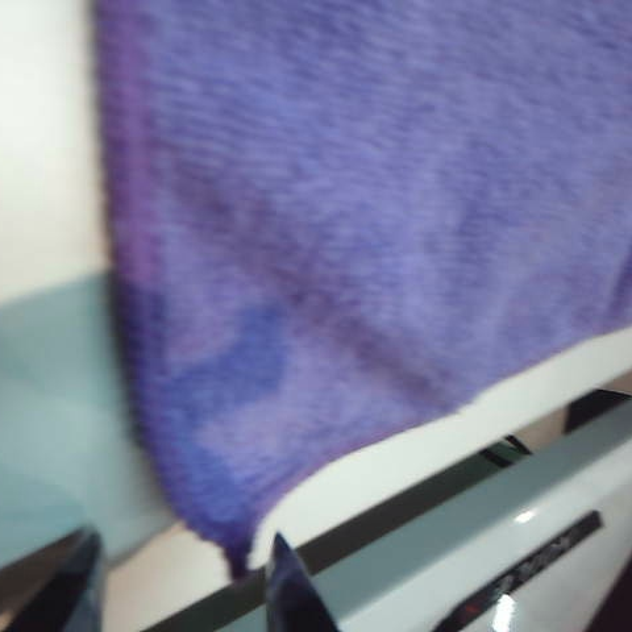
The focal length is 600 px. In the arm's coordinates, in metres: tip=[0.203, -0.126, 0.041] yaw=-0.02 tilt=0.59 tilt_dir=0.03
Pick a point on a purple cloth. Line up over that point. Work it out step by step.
Purple cloth: at (382, 204)
Where the gripper would land: (139, 487)
Error right in the image ~ 0.042 m
Error up in the image ~ 0.049 m
Image right, in the arm's axes = (cos(yaw), sin(yaw)) = (cos(-0.02), sin(-0.02)) = (1.000, -0.020)
Image up, in the arm's axes = (-sin(yaw), cos(yaw)) = (0.020, 1.000)
Move = error right * image right + error up * image up = 0.042 * (1.000, -0.020) + 0.049 * (0.020, 1.000) = (0.043, 0.048) m
New position = tip + move = (0.203, -0.126) + (0.043, 0.048) = (0.246, -0.078) m
Length of the move = sqrt(0.043**2 + 0.048**2) = 0.064 m
Already lined up (within 0.02 m)? 0.064 >= 0.02, so no
